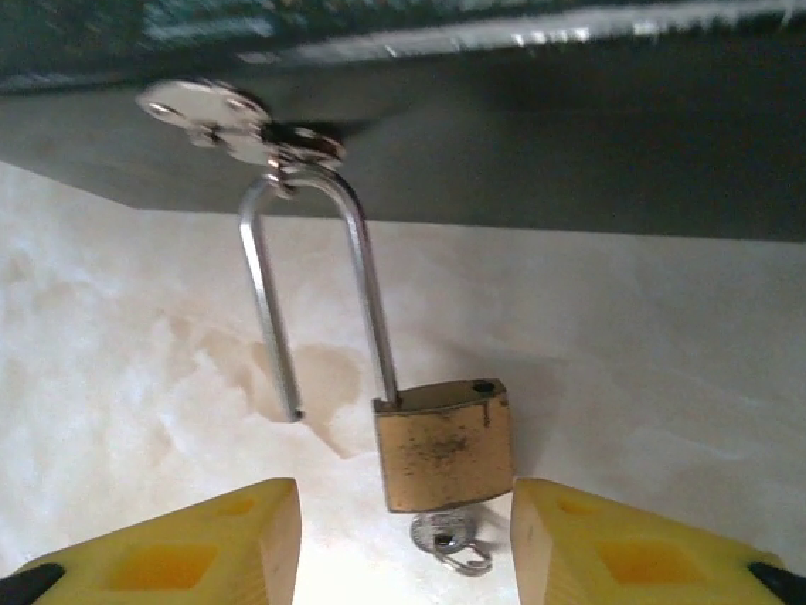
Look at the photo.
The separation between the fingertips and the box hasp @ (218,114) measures 7.1 centimeters.
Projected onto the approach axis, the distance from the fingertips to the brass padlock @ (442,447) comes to 2.5 centimeters.
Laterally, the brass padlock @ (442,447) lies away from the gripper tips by 0.8 centimeters to the right.
